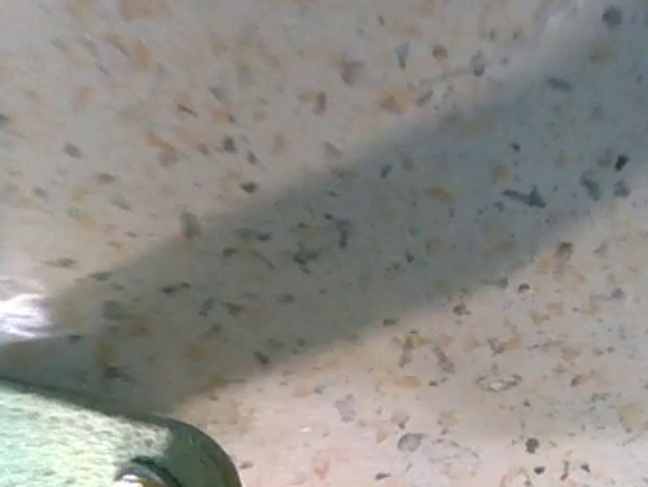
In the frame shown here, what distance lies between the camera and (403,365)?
103 mm

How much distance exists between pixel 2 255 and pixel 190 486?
41 millimetres

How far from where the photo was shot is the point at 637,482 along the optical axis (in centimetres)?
11.3

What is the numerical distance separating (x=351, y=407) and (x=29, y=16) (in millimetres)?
64

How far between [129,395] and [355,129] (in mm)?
47

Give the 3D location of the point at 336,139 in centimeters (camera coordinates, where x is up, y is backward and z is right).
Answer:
(1.2, -9.1, 0.1)

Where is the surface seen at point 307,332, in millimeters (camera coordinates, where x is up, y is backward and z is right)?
(-12, -100, -2)

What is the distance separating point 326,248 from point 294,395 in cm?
2.2

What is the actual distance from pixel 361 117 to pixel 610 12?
0.031m

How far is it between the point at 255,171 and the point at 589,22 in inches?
1.66

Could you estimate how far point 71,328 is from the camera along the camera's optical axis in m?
0.097

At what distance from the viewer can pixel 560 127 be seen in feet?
0.304

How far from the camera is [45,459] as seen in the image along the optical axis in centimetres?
10.4

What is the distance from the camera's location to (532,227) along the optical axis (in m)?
0.097

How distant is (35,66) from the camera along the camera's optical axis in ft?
0.280

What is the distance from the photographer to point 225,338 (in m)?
0.099

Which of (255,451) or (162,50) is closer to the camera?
(162,50)

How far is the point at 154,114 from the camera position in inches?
3.48

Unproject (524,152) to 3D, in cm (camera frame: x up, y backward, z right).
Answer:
(1.1, -9.3, 2.4)
